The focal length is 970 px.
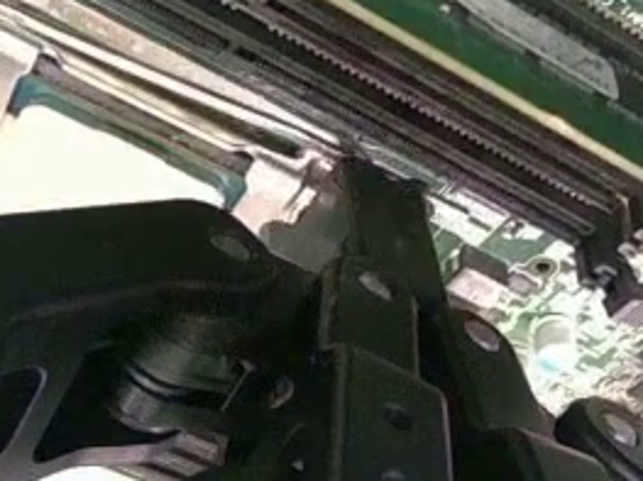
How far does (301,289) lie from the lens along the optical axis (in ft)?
0.395

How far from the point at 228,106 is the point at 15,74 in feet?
0.118

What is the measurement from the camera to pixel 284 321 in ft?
0.377

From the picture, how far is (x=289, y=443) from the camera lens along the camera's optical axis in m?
0.092

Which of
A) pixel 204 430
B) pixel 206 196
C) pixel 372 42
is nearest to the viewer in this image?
pixel 204 430

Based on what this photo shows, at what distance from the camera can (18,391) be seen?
9.3 cm

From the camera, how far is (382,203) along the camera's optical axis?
14.5cm

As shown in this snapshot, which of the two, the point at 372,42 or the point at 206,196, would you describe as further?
the point at 206,196

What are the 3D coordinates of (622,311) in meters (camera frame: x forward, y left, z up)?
(0.168, -0.052, -0.012)

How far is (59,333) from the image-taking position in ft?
0.297

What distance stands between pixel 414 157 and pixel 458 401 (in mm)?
67

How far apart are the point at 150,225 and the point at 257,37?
0.059m

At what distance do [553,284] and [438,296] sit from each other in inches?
2.69

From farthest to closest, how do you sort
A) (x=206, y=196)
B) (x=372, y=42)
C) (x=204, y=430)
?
(x=206, y=196), (x=372, y=42), (x=204, y=430)

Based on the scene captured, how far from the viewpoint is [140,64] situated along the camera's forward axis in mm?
164

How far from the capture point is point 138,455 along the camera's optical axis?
0.107 metres

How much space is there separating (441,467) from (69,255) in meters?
0.041

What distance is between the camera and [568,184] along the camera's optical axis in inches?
6.73

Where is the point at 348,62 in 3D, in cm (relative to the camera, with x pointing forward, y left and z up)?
(15.6, -0.4, 2.9)

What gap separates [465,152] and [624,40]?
0.032 metres

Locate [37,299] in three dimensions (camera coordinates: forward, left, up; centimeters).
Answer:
(8.8, 2.6, -0.5)

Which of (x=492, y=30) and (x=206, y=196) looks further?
(x=206, y=196)

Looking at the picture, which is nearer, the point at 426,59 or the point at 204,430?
the point at 204,430
